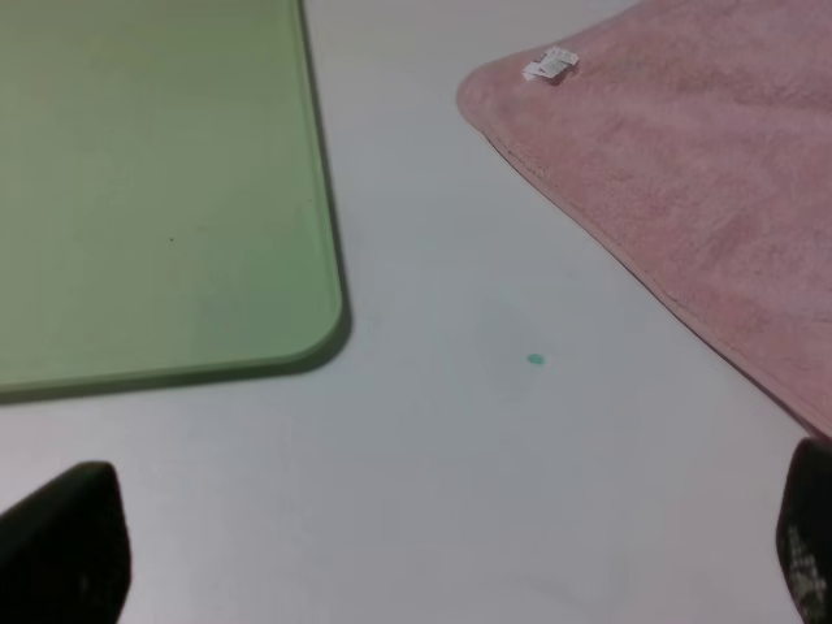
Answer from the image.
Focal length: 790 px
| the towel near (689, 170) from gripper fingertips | 39 cm. |
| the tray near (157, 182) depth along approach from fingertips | 32 cm. |
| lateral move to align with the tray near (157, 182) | Left 15 cm. |
